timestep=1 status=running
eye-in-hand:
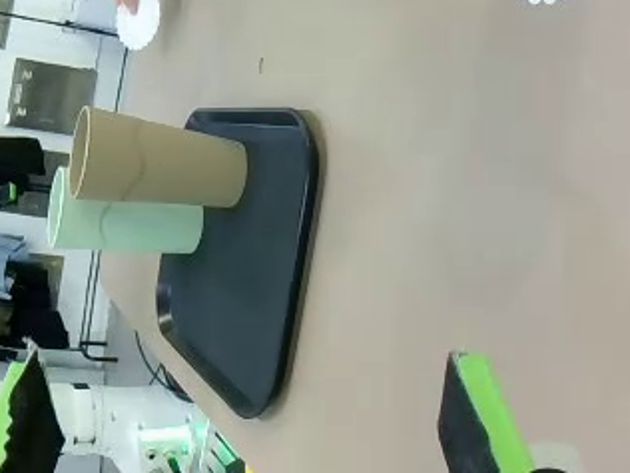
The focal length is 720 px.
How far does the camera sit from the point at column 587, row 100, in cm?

33.1 cm

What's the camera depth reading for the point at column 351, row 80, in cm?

53.2 cm

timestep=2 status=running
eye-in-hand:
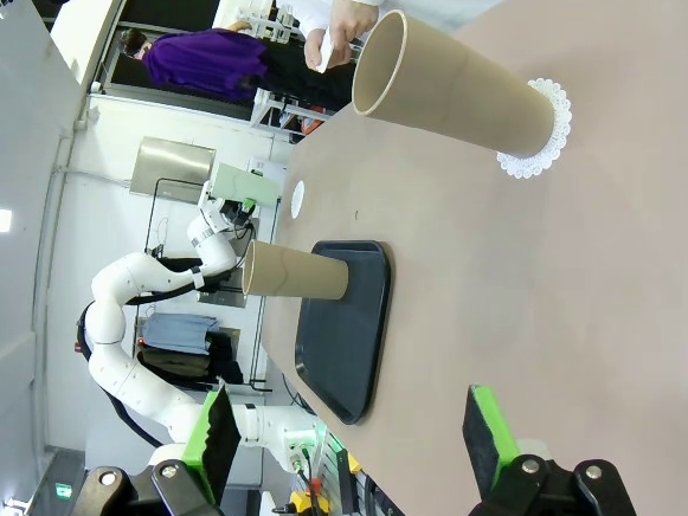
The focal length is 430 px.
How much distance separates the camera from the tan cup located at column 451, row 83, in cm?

27.9 cm

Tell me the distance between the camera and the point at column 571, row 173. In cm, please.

30.6 cm

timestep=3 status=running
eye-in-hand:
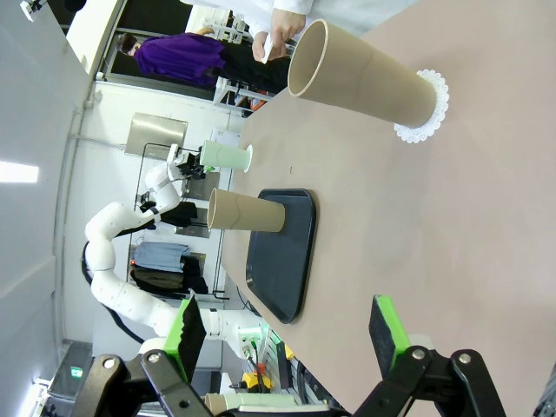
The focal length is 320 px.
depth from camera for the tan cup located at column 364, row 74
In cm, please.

27.4 cm

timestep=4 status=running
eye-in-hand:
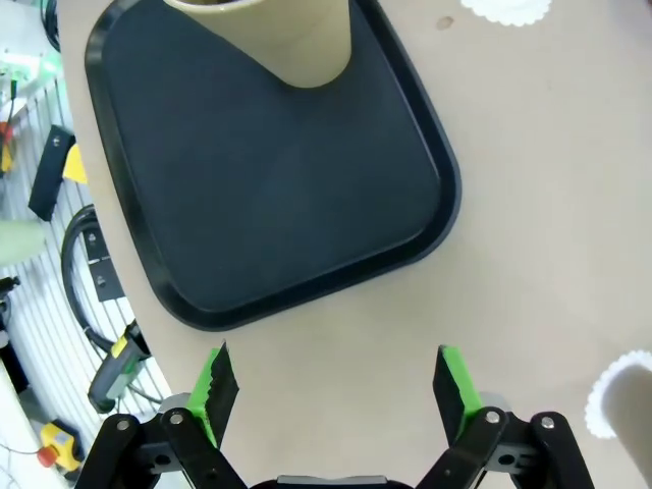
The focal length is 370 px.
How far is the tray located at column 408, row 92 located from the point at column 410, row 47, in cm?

4.2 cm

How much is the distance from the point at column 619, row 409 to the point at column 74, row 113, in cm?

62.3 cm

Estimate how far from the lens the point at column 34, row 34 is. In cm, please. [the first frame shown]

405.8 cm

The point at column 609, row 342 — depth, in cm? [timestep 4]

26.0 cm

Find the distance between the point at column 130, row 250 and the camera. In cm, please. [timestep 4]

30.7 cm

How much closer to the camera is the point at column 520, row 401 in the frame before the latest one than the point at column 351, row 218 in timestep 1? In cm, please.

33.9 cm

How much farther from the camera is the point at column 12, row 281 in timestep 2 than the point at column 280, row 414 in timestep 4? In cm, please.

259.9 cm

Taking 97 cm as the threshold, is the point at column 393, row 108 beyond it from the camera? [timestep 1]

no

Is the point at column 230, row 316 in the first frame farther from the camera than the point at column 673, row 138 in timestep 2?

yes

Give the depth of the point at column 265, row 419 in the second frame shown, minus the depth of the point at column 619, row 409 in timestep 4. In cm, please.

77.3 cm

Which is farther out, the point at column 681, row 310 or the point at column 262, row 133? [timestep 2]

the point at column 262, row 133

